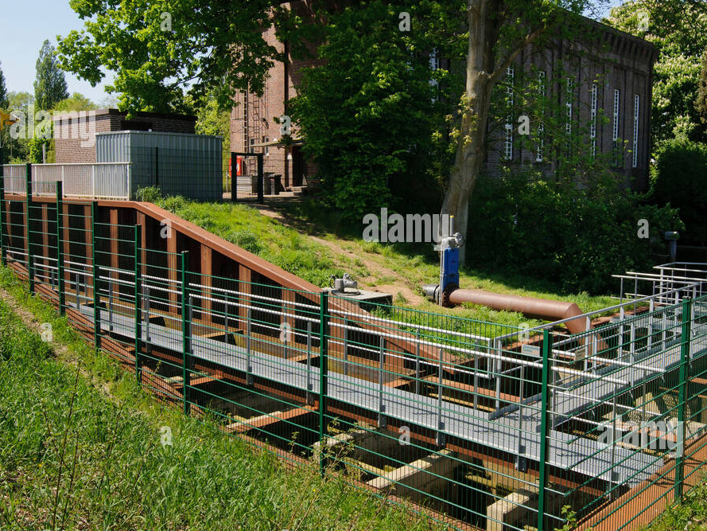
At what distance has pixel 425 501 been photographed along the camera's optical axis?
7945 mm

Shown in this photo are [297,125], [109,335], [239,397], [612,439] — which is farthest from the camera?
[297,125]

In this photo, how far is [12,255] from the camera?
15.9m

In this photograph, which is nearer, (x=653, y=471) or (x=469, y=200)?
(x=653, y=471)

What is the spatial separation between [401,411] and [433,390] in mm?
2427

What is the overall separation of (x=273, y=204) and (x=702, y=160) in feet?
97.9

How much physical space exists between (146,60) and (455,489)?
1910cm

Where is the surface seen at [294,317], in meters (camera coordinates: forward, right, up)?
(8.31, -0.70, -0.62)

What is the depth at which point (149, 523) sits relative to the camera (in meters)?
5.74

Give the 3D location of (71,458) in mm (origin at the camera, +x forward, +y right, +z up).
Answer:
(6989, -2759, -1896)

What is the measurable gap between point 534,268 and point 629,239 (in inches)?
125

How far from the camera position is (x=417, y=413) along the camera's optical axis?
7857mm

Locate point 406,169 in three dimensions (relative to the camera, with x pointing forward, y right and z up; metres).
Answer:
(22.59, 1.77, 3.17)

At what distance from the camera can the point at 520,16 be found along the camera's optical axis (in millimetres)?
20873

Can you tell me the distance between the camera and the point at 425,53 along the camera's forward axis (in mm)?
23833

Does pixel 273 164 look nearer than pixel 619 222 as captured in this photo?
No

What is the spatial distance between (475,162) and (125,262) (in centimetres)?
1070

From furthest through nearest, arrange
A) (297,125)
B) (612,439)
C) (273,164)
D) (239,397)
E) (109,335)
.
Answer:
1. (273,164)
2. (297,125)
3. (109,335)
4. (239,397)
5. (612,439)

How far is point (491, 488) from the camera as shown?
8711 millimetres

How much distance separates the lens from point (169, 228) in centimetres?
1474

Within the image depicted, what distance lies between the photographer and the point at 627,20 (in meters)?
37.5

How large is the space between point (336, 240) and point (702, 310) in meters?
12.4

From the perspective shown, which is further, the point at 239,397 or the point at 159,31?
the point at 159,31
